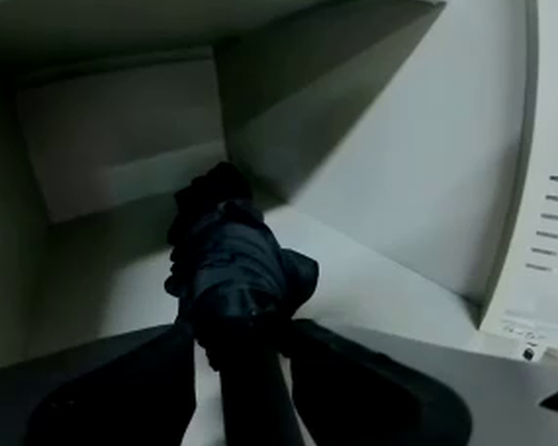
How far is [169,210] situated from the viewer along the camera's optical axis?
1.286 ft

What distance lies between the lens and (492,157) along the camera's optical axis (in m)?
0.16

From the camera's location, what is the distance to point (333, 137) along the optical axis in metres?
0.28

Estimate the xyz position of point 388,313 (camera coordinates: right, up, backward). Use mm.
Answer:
(79, -66, -210)

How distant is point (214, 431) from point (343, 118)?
0.25 meters

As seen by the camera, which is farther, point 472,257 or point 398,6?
point 472,257

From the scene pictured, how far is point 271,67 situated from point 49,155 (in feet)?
1.05

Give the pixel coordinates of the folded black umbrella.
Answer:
(232, 267)

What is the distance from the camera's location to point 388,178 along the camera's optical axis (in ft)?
0.79

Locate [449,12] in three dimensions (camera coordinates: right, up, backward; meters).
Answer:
(0.104, 0.118, -0.138)

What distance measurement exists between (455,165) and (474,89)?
51 millimetres

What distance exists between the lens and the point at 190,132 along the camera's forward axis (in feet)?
1.43

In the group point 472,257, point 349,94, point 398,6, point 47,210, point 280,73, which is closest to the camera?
point 398,6

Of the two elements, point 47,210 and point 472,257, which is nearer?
point 472,257

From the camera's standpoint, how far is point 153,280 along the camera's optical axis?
26.4 cm

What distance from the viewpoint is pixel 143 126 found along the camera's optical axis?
39.0 centimetres

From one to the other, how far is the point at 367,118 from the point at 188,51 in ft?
1.03

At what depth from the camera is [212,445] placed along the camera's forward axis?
0.447 ft
